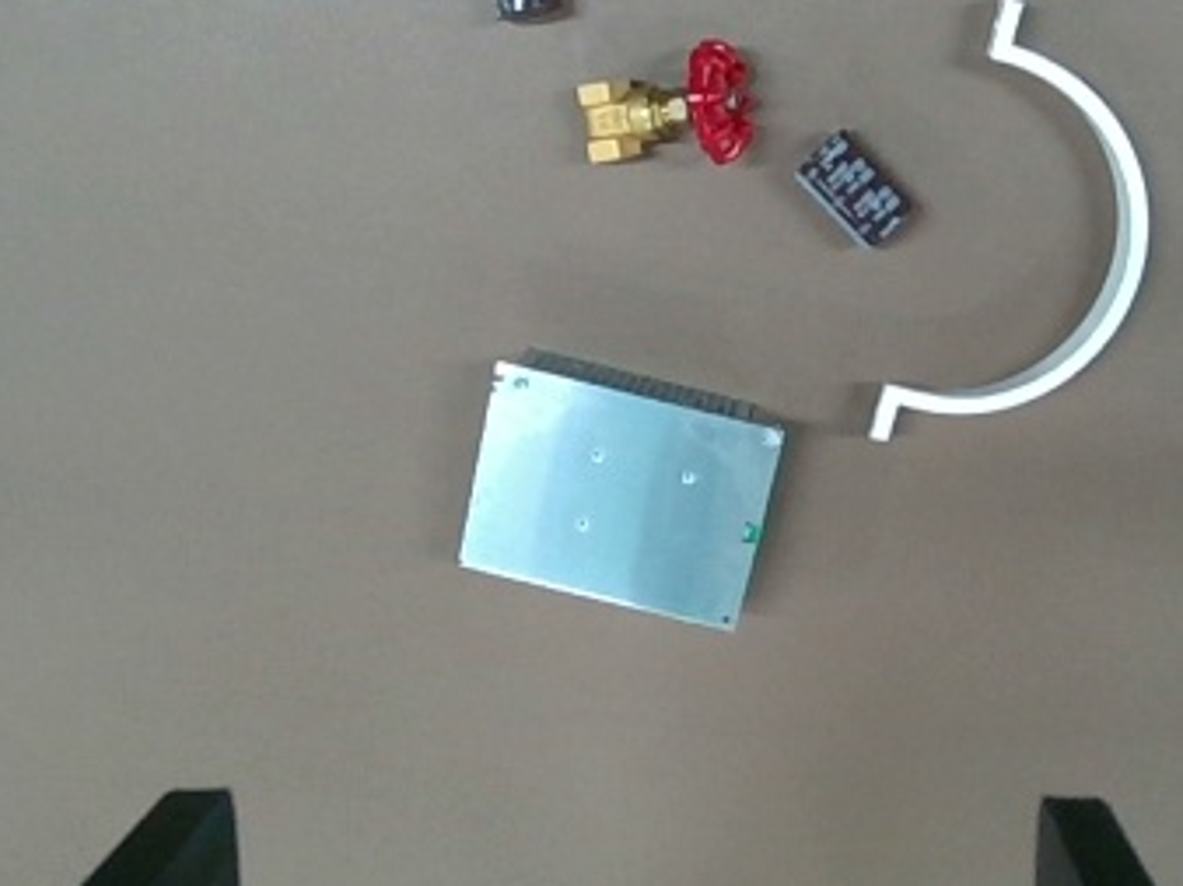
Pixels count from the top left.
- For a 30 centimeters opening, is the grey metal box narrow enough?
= Yes
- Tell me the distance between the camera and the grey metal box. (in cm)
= 60.5
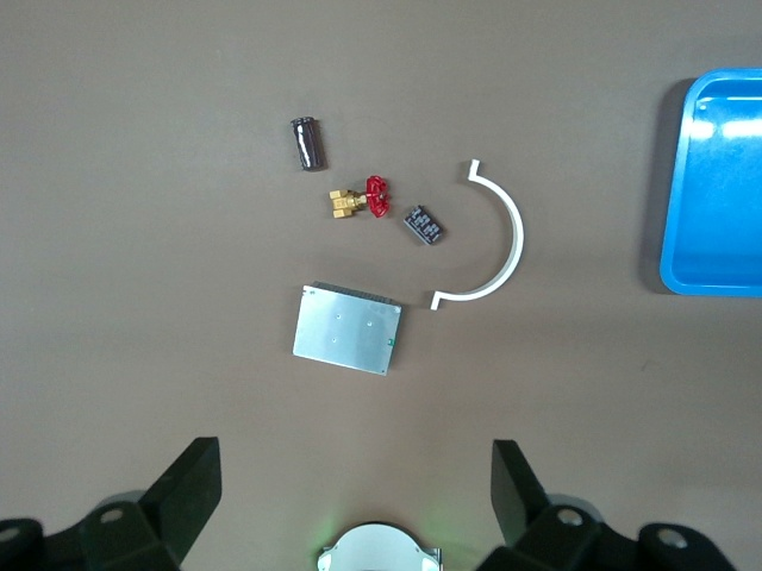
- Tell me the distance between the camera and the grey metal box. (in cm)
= 60.8
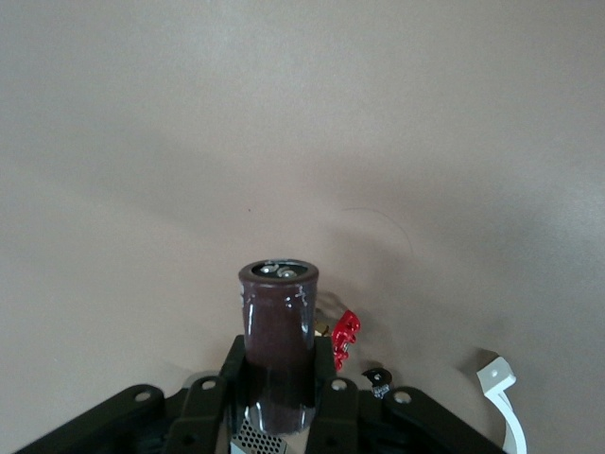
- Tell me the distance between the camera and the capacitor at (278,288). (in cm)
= 12.7
